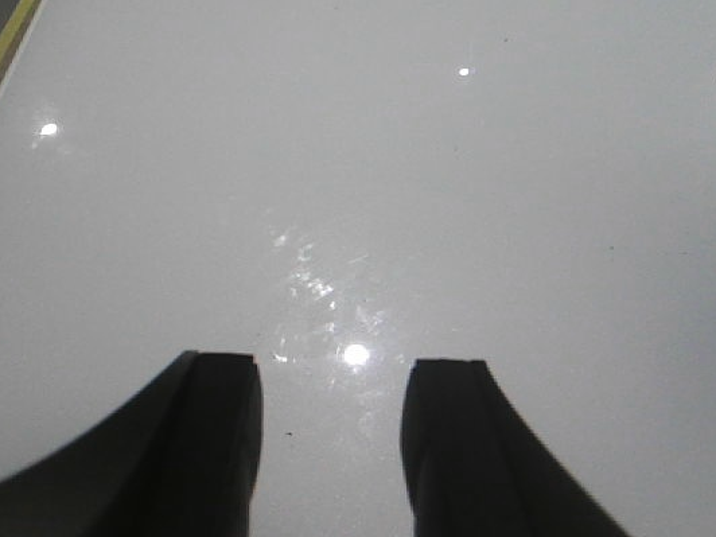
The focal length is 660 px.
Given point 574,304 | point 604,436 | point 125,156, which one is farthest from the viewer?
point 125,156

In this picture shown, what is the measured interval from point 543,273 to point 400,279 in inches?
3.56

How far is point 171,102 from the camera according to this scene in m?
0.577

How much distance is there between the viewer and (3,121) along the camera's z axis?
584 millimetres

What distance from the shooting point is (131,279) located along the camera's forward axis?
458mm

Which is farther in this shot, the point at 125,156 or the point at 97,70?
the point at 97,70

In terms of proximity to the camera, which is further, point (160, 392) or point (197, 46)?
point (197, 46)

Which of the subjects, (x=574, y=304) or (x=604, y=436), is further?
(x=574, y=304)

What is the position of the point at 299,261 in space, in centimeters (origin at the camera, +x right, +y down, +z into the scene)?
(-4.0, -0.5, 45.2)

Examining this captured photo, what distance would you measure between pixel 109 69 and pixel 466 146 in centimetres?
35.1

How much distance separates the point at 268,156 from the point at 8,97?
0.278 metres

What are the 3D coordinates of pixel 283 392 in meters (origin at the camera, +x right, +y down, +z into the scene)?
(-0.044, 0.073, 0.392)

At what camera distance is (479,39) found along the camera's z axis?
58.5 cm

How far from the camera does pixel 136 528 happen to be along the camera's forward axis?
7.8 cm

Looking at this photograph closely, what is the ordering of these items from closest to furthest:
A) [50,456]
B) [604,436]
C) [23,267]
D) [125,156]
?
[50,456]
[604,436]
[23,267]
[125,156]

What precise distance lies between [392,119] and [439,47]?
101mm

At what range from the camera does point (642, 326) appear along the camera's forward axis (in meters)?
0.397

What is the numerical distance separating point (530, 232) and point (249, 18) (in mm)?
374

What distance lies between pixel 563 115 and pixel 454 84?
9.3 cm

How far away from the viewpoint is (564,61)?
55.3 cm

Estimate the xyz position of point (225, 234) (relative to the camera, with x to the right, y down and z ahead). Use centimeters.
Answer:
(-9.6, -2.4, 47.4)

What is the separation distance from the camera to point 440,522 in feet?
0.281

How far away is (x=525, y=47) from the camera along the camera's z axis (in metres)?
0.570
